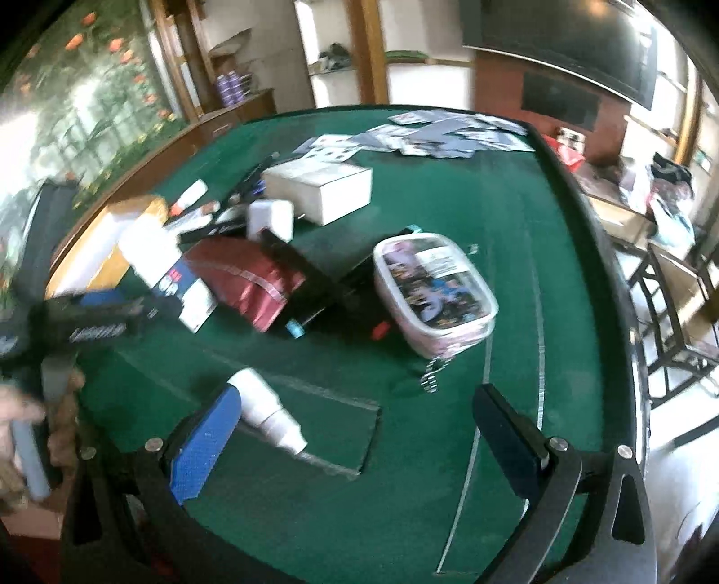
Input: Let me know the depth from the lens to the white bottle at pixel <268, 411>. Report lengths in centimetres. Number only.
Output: 16.5
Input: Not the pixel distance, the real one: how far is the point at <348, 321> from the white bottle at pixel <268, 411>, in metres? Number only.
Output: 0.092
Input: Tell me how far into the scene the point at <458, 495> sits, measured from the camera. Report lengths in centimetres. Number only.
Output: 13.2
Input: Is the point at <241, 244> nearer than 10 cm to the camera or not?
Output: no
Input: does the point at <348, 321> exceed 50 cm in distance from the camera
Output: no
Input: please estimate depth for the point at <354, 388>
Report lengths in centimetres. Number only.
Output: 18.4
